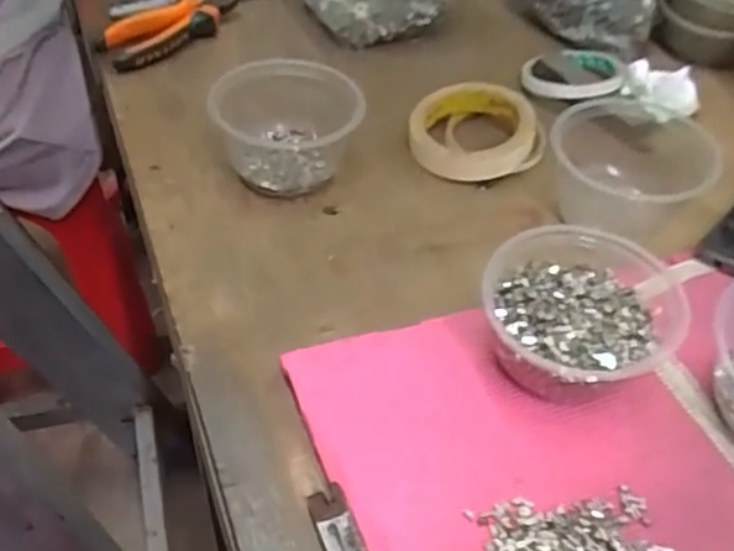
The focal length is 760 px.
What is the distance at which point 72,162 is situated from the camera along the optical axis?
950mm

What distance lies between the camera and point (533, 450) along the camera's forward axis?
445 mm

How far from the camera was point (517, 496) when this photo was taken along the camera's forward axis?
0.42 m

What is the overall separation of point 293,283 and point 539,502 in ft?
0.71

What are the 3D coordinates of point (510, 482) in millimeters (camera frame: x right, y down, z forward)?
(80, 118, 430)

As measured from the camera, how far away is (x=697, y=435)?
46.0cm

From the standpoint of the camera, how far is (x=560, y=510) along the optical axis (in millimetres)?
412

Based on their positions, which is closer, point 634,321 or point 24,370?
point 634,321

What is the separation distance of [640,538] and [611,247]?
0.17 metres

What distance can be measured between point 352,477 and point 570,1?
1.709 feet

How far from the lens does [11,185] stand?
0.95m

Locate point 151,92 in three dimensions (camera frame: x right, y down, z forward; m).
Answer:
(-0.195, -0.162, 0.681)

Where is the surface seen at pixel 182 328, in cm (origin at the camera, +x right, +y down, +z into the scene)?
(-12.5, 3.6, 50.1)

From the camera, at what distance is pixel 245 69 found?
604mm

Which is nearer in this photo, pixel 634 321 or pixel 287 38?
pixel 634 321

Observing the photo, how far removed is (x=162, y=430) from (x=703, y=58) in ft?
2.89

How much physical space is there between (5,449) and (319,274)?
1.023 feet

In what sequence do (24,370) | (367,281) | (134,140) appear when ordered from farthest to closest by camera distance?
(24,370) → (134,140) → (367,281)

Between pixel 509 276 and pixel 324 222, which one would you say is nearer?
pixel 509 276

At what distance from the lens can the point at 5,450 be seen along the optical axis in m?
0.60

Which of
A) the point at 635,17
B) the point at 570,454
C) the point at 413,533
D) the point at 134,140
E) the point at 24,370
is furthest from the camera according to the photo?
the point at 24,370

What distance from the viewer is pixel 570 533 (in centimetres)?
40.1

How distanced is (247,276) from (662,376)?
10.95 inches
